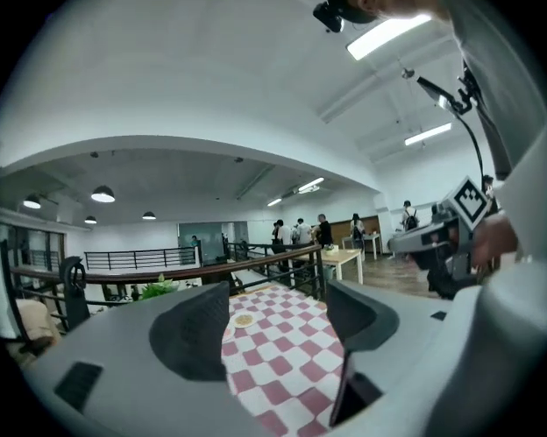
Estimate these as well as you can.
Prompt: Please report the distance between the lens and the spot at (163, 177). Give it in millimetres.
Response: 3655 mm

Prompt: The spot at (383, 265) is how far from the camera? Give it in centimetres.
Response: 272.7 cm

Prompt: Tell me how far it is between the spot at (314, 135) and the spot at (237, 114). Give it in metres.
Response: 1.355 m

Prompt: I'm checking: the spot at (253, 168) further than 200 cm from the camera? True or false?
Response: True

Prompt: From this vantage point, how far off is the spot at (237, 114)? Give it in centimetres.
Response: 131.4 cm

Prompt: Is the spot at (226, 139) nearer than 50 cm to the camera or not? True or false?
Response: False

